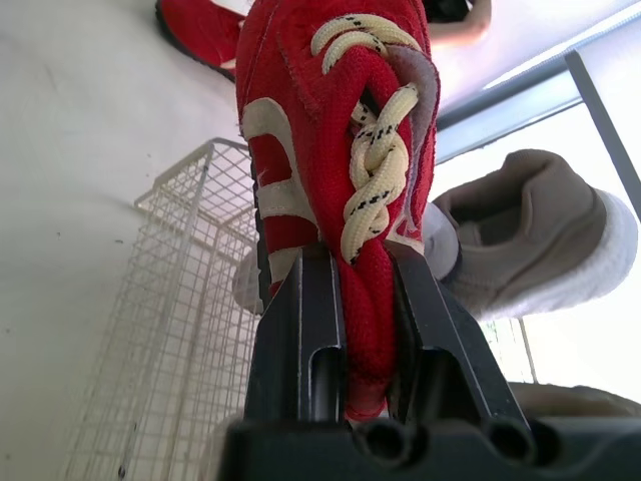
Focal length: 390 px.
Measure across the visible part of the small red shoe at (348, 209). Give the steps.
Real size ≈ 4.2 cm
Endpoints: (258, 209), (424, 209)
Size in pixels = 424 - 258 = 166 px
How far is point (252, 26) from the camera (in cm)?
11.3
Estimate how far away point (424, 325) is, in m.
0.061
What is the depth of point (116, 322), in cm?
28.0
